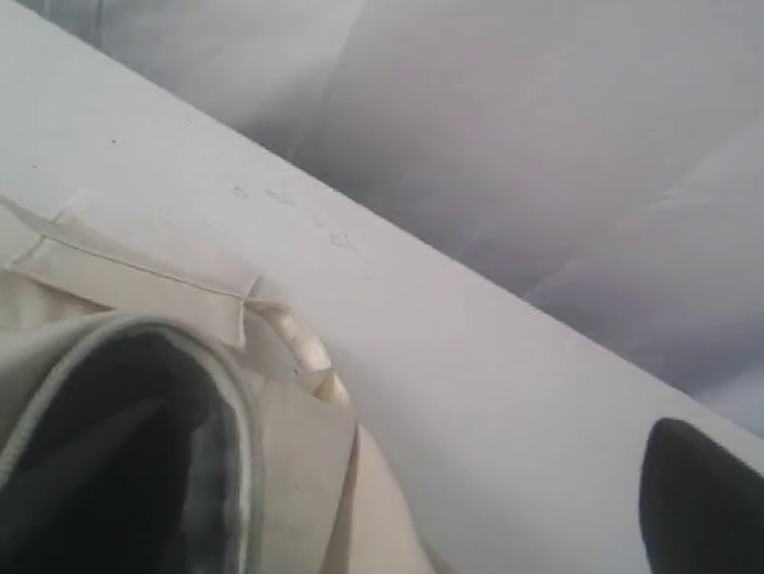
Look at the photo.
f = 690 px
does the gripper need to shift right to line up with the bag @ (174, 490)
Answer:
no
